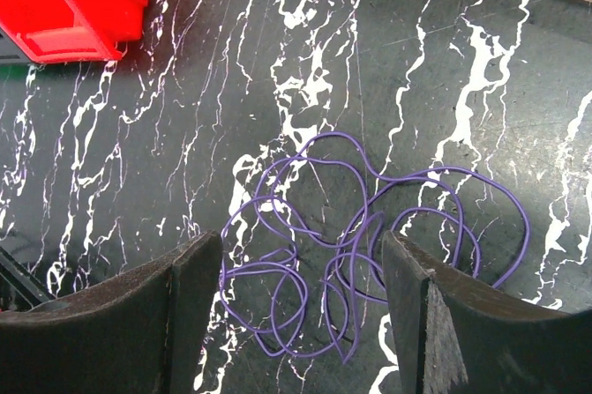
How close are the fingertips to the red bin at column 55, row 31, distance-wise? roughly 12.3 inches
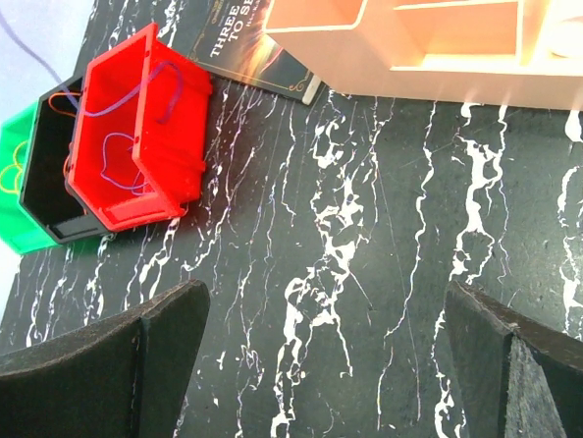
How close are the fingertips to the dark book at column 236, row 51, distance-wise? roughly 14.7 inches
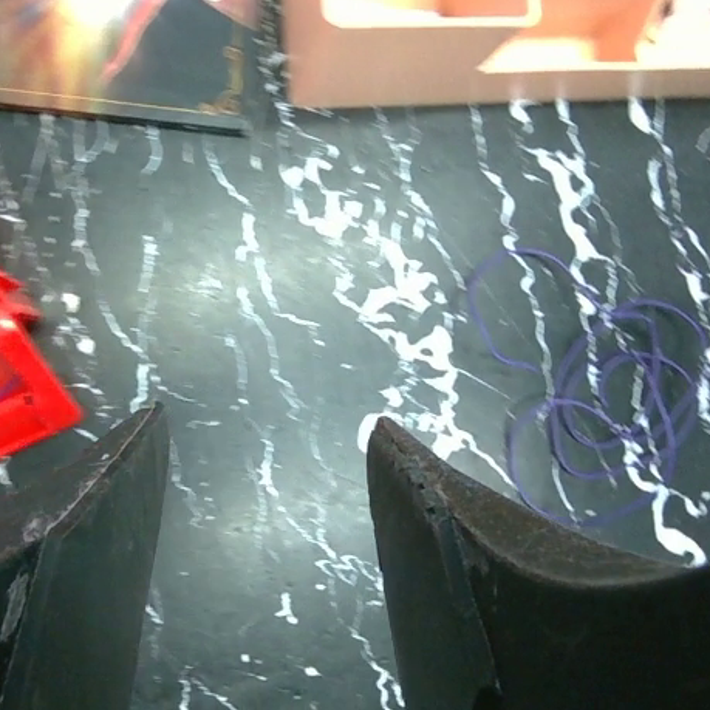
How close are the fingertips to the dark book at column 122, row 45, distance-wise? roughly 9.5 inches
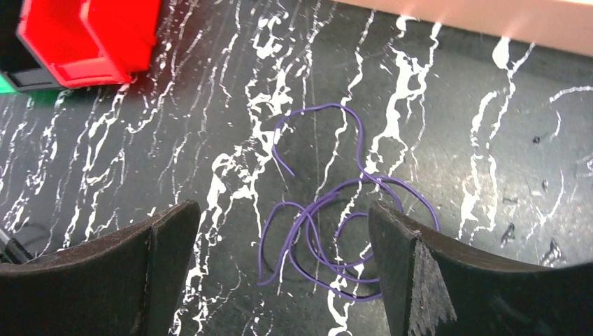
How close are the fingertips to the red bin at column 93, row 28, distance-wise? roughly 10.6 inches
